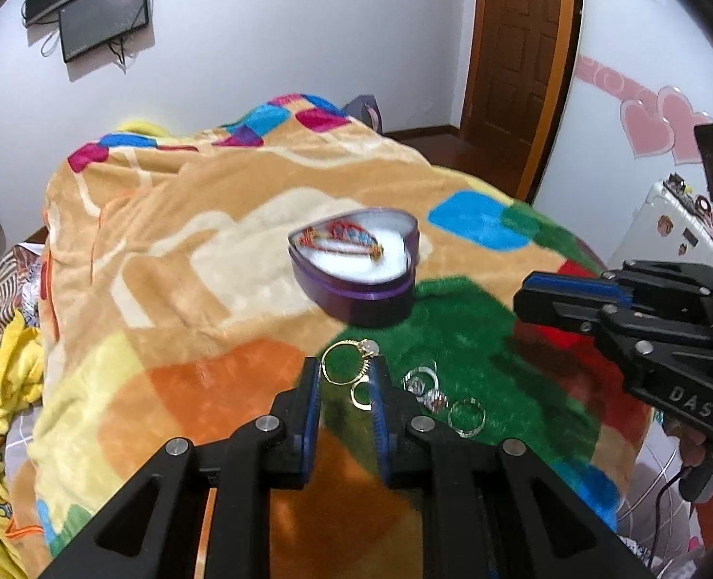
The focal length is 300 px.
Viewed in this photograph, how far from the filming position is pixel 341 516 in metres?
0.104

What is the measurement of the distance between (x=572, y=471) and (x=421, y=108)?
2150mm

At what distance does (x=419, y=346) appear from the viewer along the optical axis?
18.6 cm

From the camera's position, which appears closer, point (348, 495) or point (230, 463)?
point (230, 463)

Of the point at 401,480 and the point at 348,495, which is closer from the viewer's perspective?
the point at 401,480

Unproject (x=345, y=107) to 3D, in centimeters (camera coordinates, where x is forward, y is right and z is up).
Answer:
(136.6, -5.3, 95.1)

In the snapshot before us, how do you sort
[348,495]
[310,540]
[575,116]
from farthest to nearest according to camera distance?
[575,116] → [348,495] → [310,540]

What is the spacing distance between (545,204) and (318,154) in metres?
1.135

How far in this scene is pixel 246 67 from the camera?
1039mm

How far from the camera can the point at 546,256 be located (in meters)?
0.238

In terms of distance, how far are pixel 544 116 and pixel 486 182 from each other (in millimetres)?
748

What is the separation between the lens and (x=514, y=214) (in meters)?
0.299

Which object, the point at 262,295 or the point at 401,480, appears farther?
the point at 262,295

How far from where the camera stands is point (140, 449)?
100 mm

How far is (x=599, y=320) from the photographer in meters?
0.092

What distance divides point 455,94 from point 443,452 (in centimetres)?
238.6

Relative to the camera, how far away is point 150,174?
0.416 m

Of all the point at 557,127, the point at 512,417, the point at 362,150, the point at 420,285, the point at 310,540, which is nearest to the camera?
the point at 310,540

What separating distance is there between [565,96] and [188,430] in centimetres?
133.0

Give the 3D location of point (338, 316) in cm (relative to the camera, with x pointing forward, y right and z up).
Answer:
(20.0, -1.2, -1.8)

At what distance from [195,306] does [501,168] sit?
2.044m

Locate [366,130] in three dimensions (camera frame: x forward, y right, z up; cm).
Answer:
(64.8, 2.8, 38.0)

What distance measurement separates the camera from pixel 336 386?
0.553 ft
